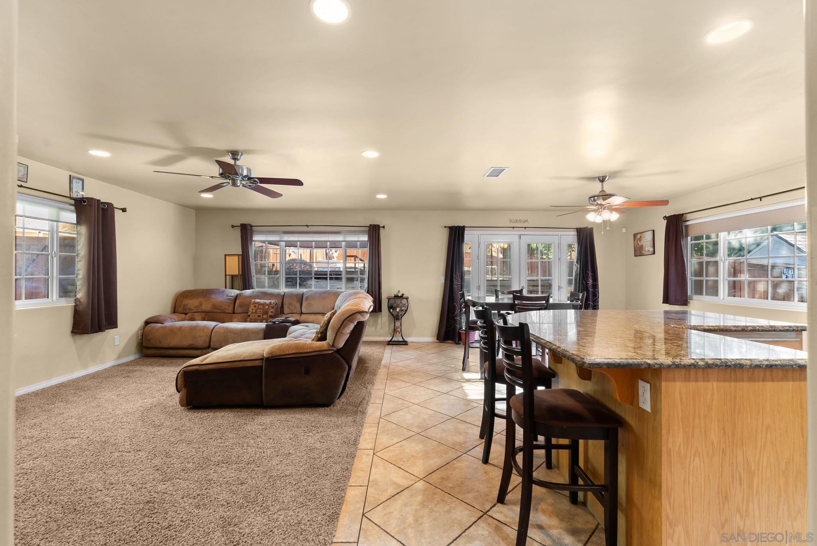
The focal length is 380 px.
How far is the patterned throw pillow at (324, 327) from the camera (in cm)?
357.6
